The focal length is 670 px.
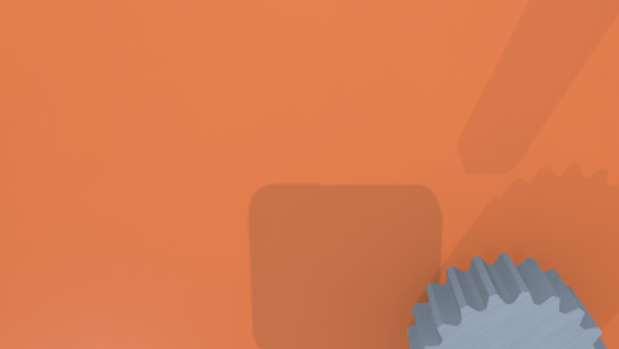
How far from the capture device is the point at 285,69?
6.67 inches

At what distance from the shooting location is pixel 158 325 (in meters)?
0.20

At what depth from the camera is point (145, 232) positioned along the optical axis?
18.5 cm

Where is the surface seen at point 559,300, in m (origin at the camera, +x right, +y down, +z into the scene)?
(0.065, 0.033, 0.171)

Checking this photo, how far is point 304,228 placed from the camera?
18.3 cm

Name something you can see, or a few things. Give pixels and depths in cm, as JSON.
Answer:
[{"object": "gear", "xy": [500, 333], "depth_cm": 16.7}]

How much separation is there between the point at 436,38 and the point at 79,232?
0.358ft

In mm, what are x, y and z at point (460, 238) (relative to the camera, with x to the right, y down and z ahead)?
(42, 18, 183)

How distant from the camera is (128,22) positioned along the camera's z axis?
16.7cm

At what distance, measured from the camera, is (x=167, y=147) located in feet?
0.58

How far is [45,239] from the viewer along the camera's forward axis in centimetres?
18.7

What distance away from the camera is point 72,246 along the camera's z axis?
0.19m
